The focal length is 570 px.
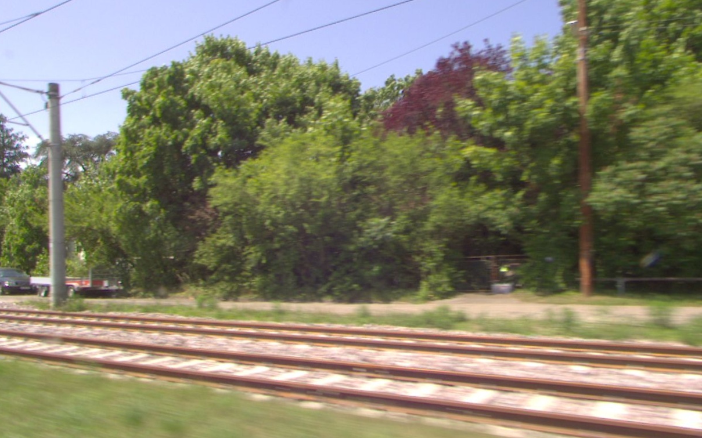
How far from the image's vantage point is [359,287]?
776 inches

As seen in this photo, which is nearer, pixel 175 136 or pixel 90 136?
pixel 175 136

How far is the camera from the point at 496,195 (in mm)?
19011

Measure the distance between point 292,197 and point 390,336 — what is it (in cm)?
914

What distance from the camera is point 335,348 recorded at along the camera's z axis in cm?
904

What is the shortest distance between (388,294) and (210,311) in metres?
6.62

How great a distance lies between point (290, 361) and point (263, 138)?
1906 cm

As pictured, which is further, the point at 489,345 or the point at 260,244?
the point at 260,244

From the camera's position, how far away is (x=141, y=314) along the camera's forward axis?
51.8ft

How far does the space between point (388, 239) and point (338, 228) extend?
1932 millimetres

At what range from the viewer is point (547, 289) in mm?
17828

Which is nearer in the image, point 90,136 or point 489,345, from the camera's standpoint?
point 489,345

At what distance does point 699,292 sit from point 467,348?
1313 cm

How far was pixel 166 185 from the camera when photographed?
28.0m

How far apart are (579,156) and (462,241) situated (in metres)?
6.52

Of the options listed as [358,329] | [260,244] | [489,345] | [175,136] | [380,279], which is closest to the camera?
[489,345]

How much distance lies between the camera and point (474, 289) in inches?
808

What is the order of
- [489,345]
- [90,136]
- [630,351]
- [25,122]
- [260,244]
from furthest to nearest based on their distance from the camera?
[90,136]
[260,244]
[25,122]
[489,345]
[630,351]

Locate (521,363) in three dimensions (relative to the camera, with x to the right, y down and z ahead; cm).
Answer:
(238, 195, 793)

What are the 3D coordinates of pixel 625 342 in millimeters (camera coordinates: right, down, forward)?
(4483, 1945, 9316)

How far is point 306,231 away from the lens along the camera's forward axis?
22.4 meters

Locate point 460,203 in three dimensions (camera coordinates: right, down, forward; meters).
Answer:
(3.50, -0.46, 18.54)

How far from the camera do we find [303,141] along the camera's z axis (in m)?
20.9
